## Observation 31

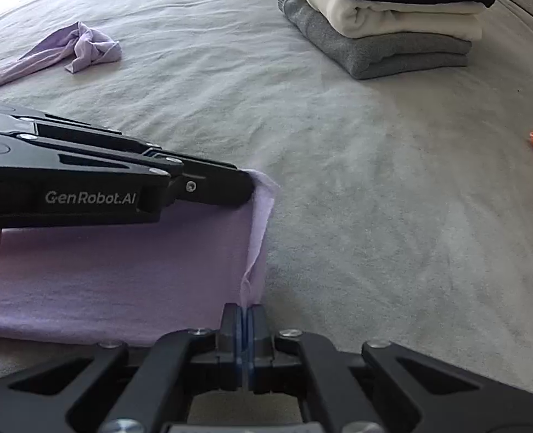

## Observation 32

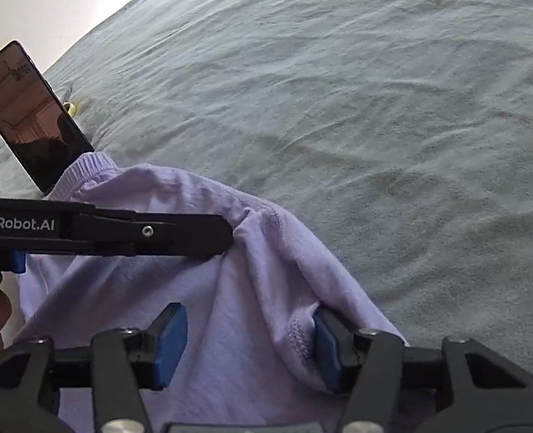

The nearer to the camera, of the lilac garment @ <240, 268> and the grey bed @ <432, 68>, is the lilac garment.
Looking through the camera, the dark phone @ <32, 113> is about 14.8 inches away.
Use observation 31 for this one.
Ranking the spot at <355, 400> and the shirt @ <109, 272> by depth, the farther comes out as the shirt @ <109, 272>.
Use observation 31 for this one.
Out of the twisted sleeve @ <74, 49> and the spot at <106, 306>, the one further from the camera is the twisted sleeve @ <74, 49>.
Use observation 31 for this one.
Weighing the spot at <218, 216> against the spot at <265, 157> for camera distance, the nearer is the spot at <218, 216>.
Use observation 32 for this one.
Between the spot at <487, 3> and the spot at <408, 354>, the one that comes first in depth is the spot at <408, 354>.
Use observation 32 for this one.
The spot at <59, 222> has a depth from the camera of 5.3 inches.
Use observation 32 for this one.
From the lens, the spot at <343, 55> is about 10.9 inches away.
